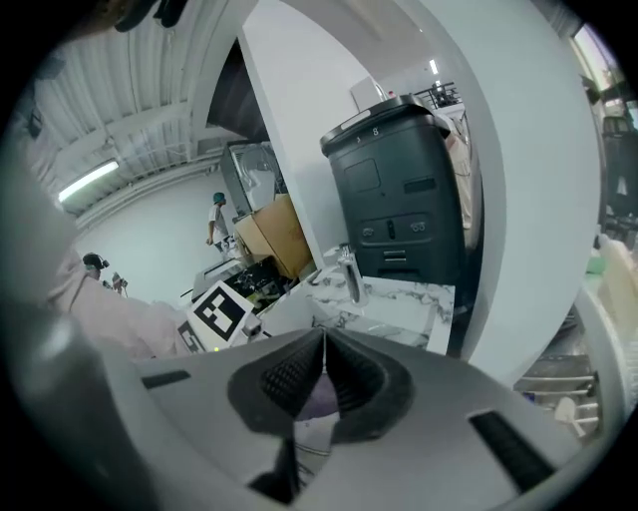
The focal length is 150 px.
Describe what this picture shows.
A wide-angle view from a gripper looks across a white-walled indoor workspace with a marble-patterned surface, a large dark bin, a cardboard box, printed square markers and people in the background.

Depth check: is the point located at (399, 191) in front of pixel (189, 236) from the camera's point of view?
yes

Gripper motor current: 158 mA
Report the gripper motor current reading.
158 mA

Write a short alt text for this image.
Fisheye view past a gripper's jaws into a cluttered indoor workspace.

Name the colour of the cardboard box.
The cardboard box is brown.

